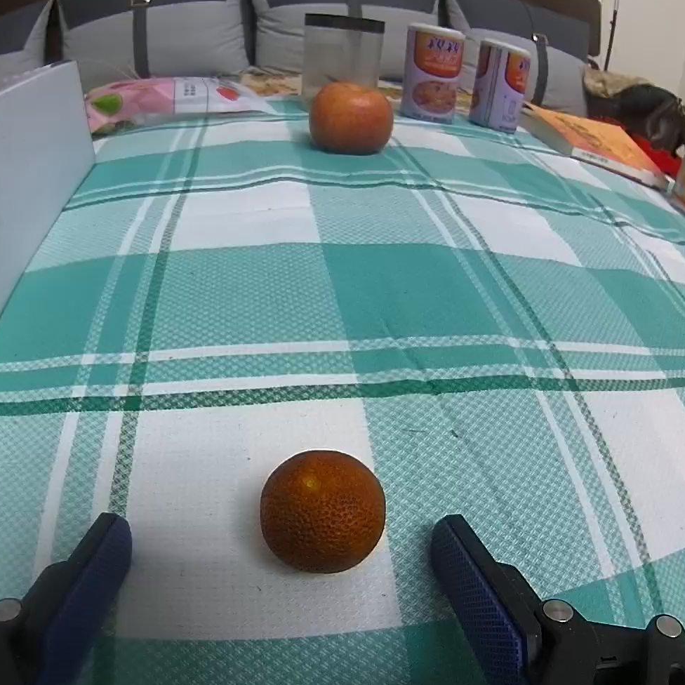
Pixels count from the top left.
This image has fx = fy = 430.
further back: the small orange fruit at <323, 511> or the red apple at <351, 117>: red apple
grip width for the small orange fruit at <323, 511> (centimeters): 3
